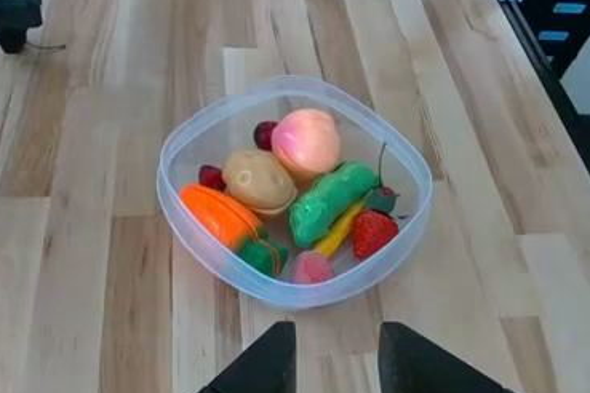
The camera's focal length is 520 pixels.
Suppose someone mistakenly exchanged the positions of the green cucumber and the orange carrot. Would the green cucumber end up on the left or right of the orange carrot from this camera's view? left
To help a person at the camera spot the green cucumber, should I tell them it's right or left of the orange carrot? right
